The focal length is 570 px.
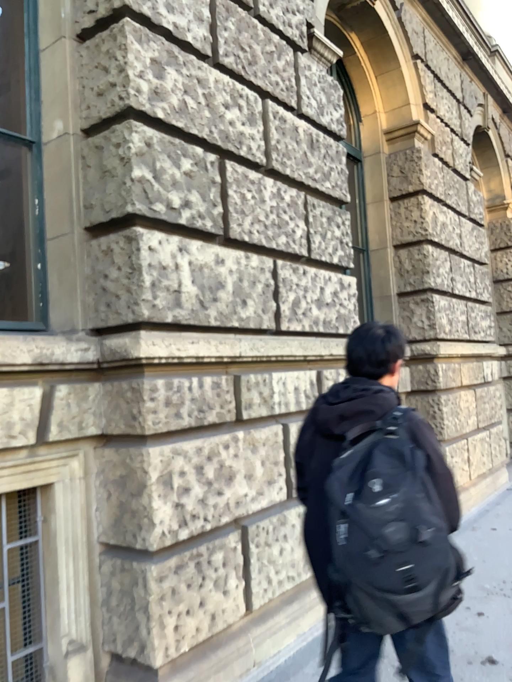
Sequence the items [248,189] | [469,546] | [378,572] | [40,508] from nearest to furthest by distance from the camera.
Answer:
1. [378,572]
2. [40,508]
3. [248,189]
4. [469,546]

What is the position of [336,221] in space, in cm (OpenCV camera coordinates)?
(60, -84, 428)

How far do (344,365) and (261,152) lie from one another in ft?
6.59

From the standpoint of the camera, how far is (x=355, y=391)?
1907 mm

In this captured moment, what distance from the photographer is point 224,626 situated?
9.42 feet

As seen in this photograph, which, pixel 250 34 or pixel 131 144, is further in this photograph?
pixel 250 34

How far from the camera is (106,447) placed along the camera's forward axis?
268 centimetres

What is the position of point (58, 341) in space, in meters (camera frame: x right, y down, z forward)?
(-0.88, 0.03, 2.57)

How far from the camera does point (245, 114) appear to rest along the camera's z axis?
3455 millimetres

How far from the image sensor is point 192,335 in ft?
9.52

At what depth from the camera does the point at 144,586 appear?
8.46 feet

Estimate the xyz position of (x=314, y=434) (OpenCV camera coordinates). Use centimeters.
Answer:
(20, 34, 193)

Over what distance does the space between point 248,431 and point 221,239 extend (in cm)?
107

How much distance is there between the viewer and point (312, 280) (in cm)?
388

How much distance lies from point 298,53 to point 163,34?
147cm

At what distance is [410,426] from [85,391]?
152cm

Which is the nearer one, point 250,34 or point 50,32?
point 50,32

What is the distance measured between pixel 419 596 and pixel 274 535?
5.59 feet

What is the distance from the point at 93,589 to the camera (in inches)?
104

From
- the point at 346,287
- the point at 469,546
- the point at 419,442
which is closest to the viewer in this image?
the point at 419,442

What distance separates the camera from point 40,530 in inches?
102

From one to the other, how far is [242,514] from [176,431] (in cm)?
63

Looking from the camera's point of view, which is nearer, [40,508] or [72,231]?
[40,508]
